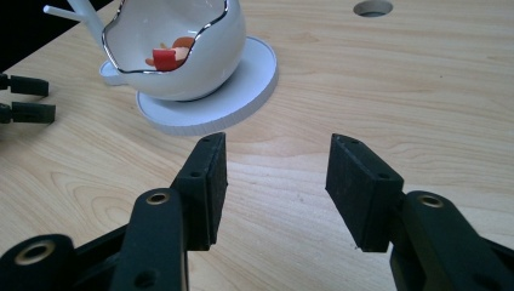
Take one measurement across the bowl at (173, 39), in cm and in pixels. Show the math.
True size ≈ 12.9 cm
Edges: (106, 50), (241, 50)
Size in pixels = 241 - 106 = 135 px
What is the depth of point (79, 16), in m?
0.30
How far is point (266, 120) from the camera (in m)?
0.26
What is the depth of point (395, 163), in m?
0.20
